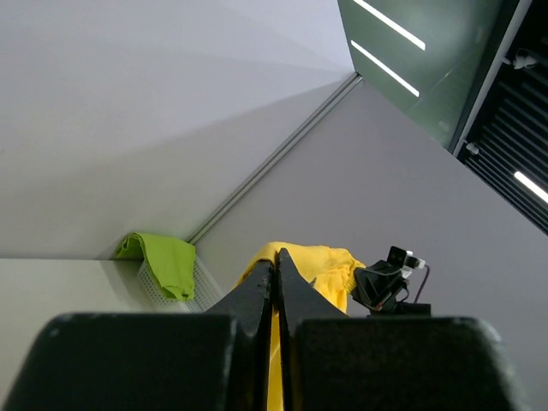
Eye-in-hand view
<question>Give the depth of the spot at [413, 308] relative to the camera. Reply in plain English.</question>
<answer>The spot at [413, 308] appears at a camera distance of 66.3 centimeters.</answer>
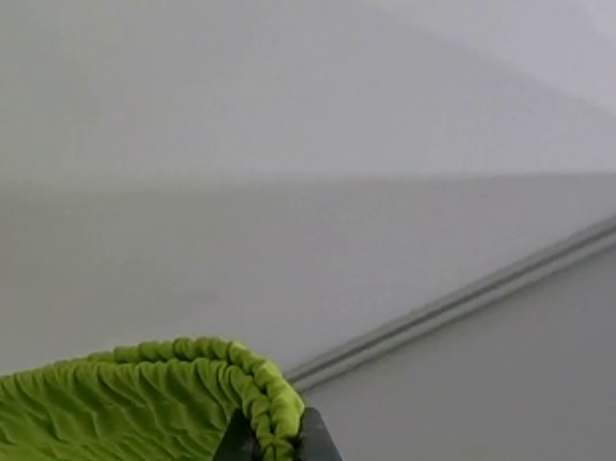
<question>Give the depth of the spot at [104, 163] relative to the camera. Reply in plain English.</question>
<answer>The spot at [104, 163] appears at a camera distance of 59.1 centimeters.</answer>
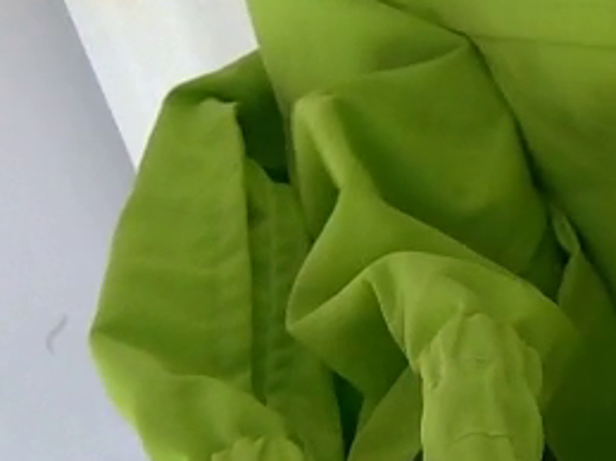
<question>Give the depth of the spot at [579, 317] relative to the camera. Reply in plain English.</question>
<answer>The spot at [579, 317] appears at a camera distance of 18.3 centimeters.</answer>
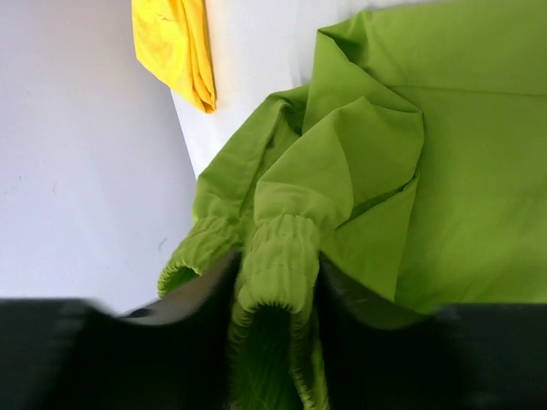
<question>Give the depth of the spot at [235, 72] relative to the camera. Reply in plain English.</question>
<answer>The spot at [235, 72] appears at a camera distance of 43.4 centimeters.</answer>
